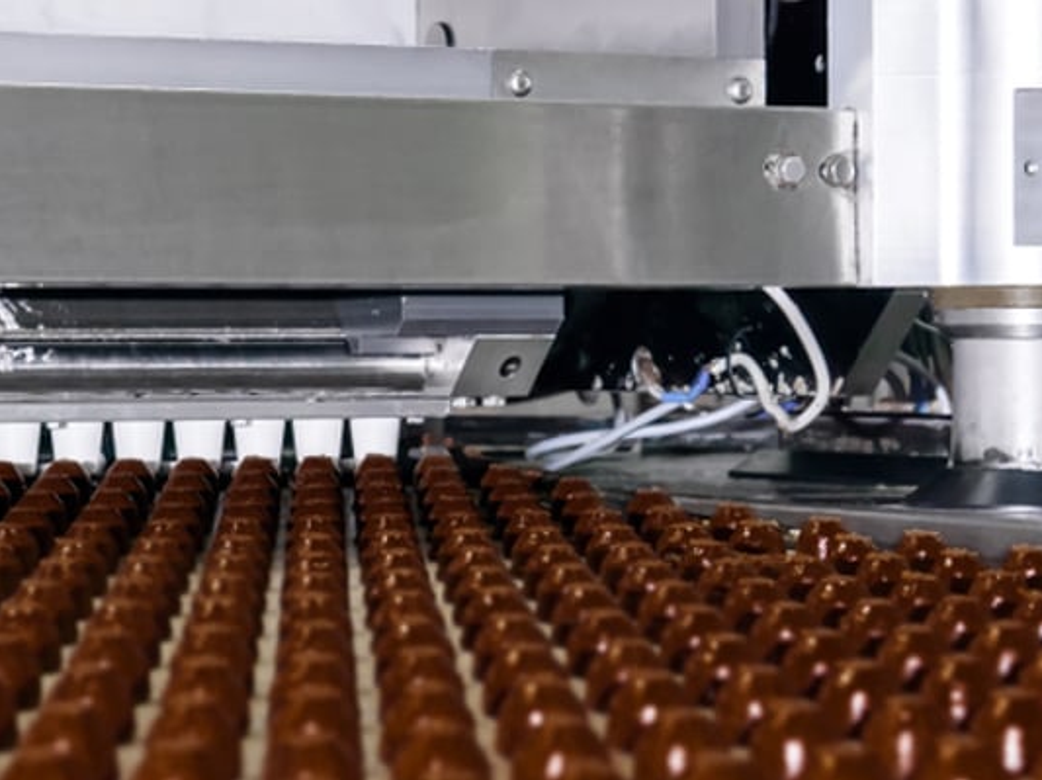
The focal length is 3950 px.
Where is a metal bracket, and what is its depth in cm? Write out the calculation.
Position in the image: (446, 317)
Edge pixels: (345, 325), (564, 311)
Span in pixels = √((564 - 345)² + (325 - 311)²) = 219 px
True span ≈ 12.9 cm
Distance from the camera = focal length × true span / span in pixels = 3950 × 12.9 / 219 = 232.7 cm
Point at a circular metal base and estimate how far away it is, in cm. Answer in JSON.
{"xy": [1033, 491], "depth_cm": 214.5}
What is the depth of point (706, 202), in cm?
219.1
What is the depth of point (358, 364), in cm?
241.5
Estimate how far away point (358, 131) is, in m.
2.112
